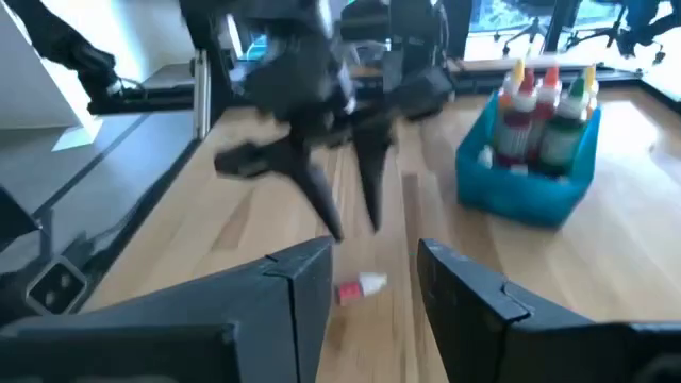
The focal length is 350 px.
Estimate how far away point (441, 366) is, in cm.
26.2
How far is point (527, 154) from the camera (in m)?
0.42
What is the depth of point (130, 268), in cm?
36.7
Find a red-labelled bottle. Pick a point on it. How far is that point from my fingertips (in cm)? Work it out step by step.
Where the fingertips would meet: at (380, 252), depth ≈ 10.9 cm
Red-labelled bottle: at (514, 128), depth ≈ 40.3 cm
Ahead = object depth − fingertip depth = 40.3 − 10.9 = 29.4 cm
Right of the fingertips ≈ 18.6 cm
Down from the fingertips ≈ -9.5 cm
Distance = √(ahead² + right² + down²) = √(29.4² + 18.6² + (-9.5)²) = 36.1 cm
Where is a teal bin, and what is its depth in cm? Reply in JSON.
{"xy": [535, 200], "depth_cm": 33.7}
